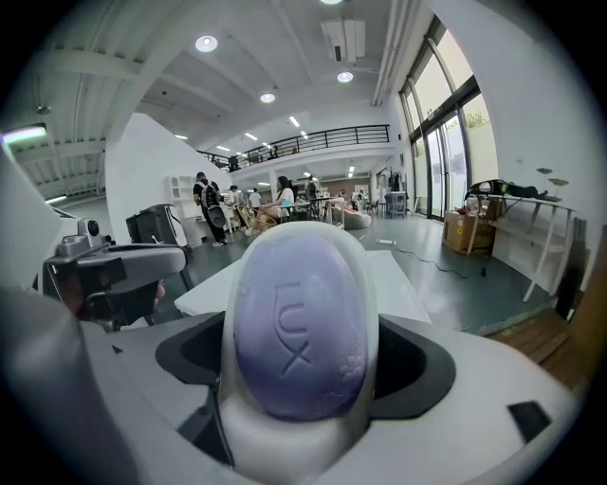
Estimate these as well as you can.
Question: The point at column 381, row 224 — depth?
Answer: 3.00 m

Question: Is the point at column 389, row 213 or is the point at column 173, row 224 the farther one from the camera?
Answer: The point at column 389, row 213

Question: Which of the point at column 400, row 175 or the point at column 415, row 283 is the shorter distance from the camera?
Answer: The point at column 415, row 283

Question: What's the z-distance of the point at column 178, row 169 from the camera?
Answer: 2.86 m

Question: Is it more than 5 m from the camera to the point at column 398, row 214?
Answer: No

